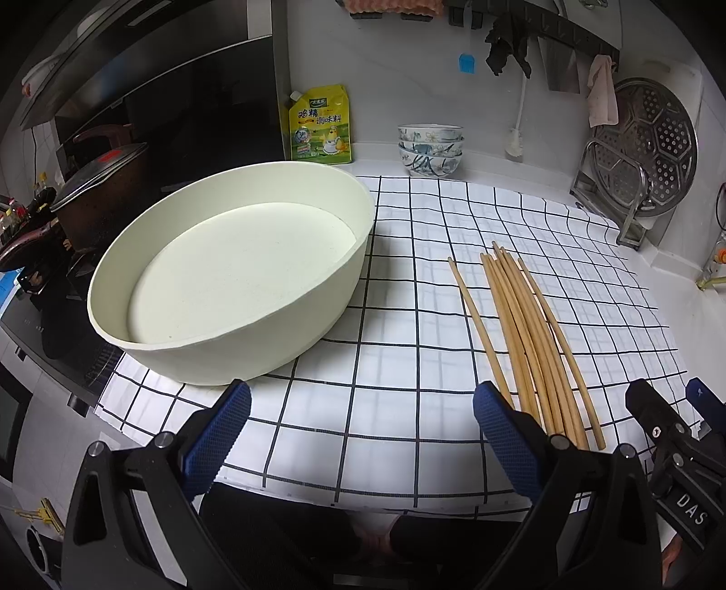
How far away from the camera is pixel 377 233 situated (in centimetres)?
33.6

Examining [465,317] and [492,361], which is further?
[465,317]

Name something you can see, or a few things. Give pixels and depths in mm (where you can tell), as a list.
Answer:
- lidded pot (100,194)
- yellow seasoning pouch (322,125): 482 mm
- large cream basin (235,276): 250 mm

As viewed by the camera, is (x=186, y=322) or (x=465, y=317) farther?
(x=465, y=317)

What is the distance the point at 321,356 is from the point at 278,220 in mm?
190

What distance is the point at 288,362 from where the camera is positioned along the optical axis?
0.698 feet

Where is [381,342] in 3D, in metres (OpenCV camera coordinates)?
(0.016, 0.031, 0.226)

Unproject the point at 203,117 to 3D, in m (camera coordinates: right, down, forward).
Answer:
(-0.333, -0.389, 0.411)

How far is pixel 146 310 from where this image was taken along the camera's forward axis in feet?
0.72

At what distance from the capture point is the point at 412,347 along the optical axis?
0.726 feet

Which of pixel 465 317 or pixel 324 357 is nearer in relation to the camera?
pixel 324 357

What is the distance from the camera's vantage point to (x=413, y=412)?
183 mm

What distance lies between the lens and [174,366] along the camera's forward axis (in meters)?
0.14

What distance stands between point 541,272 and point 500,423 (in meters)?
0.28

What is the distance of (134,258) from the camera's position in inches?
9.67

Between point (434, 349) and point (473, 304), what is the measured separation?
67mm

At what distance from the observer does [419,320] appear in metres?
0.24

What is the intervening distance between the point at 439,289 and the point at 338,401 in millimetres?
150
